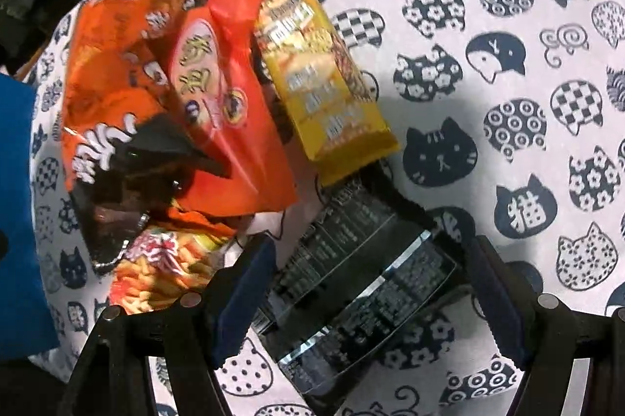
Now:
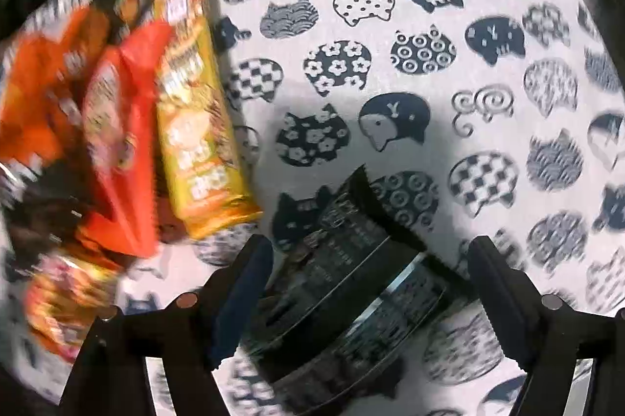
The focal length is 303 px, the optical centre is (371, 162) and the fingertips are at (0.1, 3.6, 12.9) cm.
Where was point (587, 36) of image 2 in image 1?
out of view
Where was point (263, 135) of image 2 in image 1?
[377, 76]
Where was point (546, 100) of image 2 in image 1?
[612, 35]
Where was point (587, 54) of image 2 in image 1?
out of view
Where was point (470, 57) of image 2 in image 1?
[545, 1]
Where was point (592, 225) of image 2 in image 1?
out of view
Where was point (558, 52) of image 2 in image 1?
out of view
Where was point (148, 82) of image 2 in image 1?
[246, 36]
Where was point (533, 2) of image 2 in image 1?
out of view
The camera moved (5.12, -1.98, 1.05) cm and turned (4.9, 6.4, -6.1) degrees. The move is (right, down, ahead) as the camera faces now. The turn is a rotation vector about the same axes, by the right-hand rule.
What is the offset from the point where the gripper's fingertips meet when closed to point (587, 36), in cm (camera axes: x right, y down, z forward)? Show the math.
In image 1: out of view, so can't triangulate
Depth by eye ≈ 16.5 cm
Right of the camera ≈ 15.8 cm
Down from the camera ≈ -9.2 cm
From the fingertips = (right, down, depth) − fingertips = (15.8, -9.2, 16.5) − (0.1, 3.6, 12.9) = (15.7, -12.8, 3.6) cm
Between the fingers? no
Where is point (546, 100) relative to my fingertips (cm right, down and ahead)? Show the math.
In image 1: (612, 35)
Lens distortion: too large to triangulate
Depth by eye ≈ 16.3 cm
Right of the camera ≈ 10.9 cm
Down from the camera ≈ -3.8 cm
From the fingertips = (right, down, depth) − fingertips = (10.9, -3.8, 16.3) − (0.1, 3.6, 12.9) = (10.8, -7.4, 3.4) cm
Between the fingers? no
